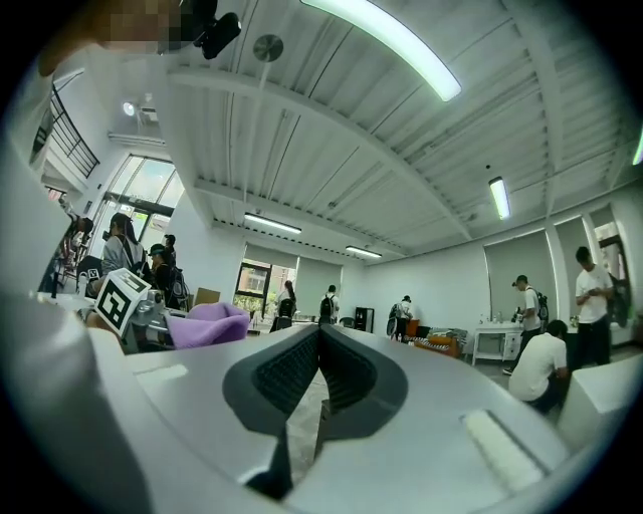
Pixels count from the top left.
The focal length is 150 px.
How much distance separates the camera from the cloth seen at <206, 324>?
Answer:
Around 18 cm.
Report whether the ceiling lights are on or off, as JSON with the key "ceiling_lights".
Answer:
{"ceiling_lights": "on"}
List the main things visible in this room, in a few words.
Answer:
People, backpacks, windows, ceiling lights, tables, purple item, black-and-white marker
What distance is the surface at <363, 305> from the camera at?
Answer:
Around 547 cm.
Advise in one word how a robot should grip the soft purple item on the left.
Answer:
Gently
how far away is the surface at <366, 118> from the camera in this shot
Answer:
Around 123 cm.
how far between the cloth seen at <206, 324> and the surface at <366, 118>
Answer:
Around 189 cm.
